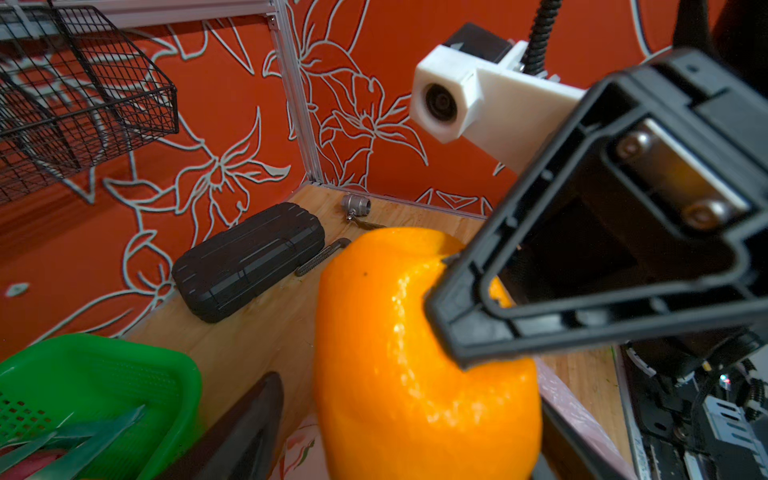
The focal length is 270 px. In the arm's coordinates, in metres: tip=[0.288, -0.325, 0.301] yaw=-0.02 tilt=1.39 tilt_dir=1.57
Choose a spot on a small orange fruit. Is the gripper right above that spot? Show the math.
Small orange fruit: at (446, 417)
Spot straight below the gripper: (388, 386)
Offset right in the image ≈ 0.014 m
Offset up in the image ≈ -0.022 m
Image right, in the arm's axes = (cos(yaw), sin(yaw)) = (cos(-0.02), sin(-0.02)) = (1.000, -0.020)
Image up, in the arm's axes = (-sin(yaw), cos(yaw)) = (0.020, 1.000)
Move = offset right × image right + offset up × image up = 0.014 × (1.000, -0.020) + (-0.022) × (0.020, 1.000) = (0.014, -0.022) m
Goal = tip + move = (0.288, -0.325) + (0.014, -0.022) = (0.302, -0.347) m
Distance to move = √(0.014² + (-0.022)²) = 0.026 m
Lined up (within 0.02 m)? 0.026 ≥ 0.02, so no
